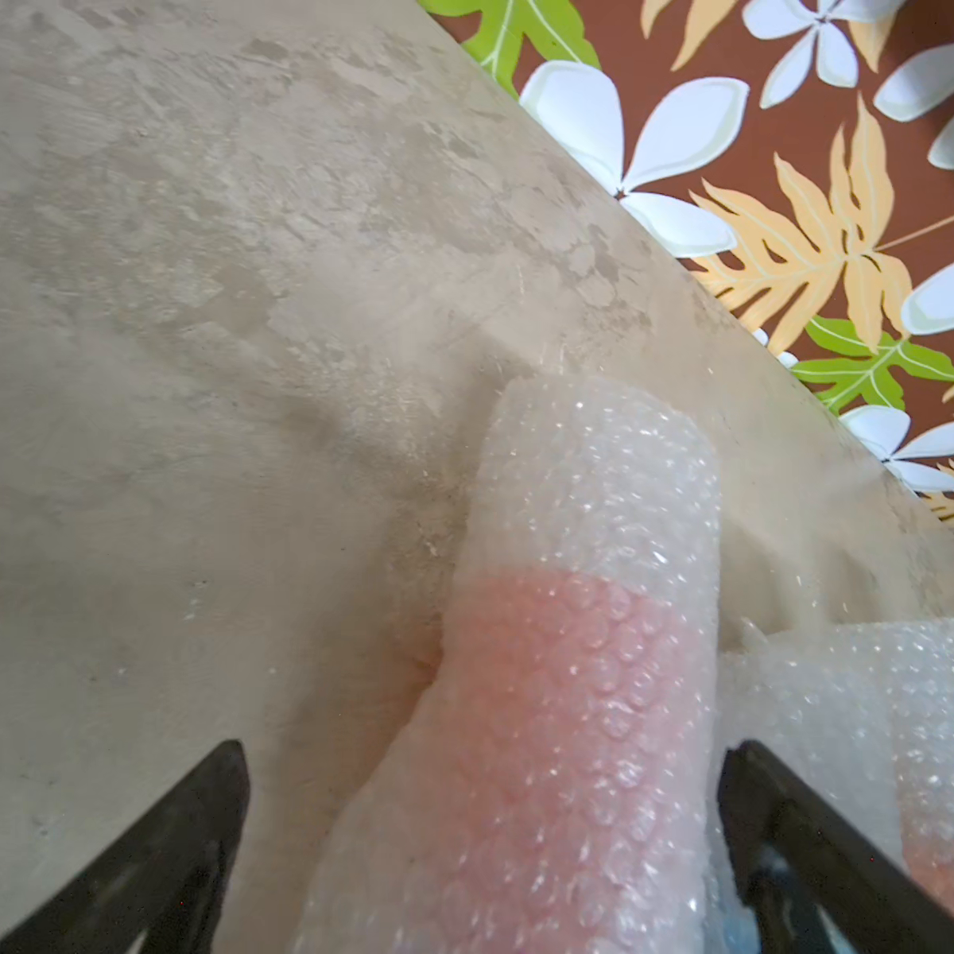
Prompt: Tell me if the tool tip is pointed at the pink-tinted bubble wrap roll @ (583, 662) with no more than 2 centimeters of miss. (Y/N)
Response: N.

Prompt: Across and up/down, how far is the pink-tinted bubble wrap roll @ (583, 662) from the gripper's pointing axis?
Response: Right: 0.02 meters and down: 0.02 meters.

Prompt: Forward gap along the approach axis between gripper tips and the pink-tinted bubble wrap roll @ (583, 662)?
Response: About 0.04 meters.

